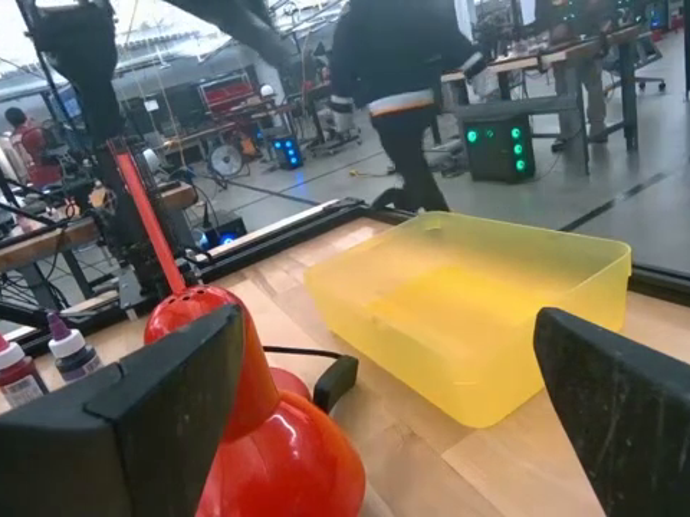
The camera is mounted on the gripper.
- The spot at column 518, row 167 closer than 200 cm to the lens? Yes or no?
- no
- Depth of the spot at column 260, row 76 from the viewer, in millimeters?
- roughly 4262 mm
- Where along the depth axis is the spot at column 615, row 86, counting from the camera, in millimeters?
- roughly 3568 mm
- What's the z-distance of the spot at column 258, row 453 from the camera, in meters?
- roughly 0.237 m
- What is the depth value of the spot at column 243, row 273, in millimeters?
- roughly 766 mm
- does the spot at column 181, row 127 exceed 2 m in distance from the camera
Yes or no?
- yes
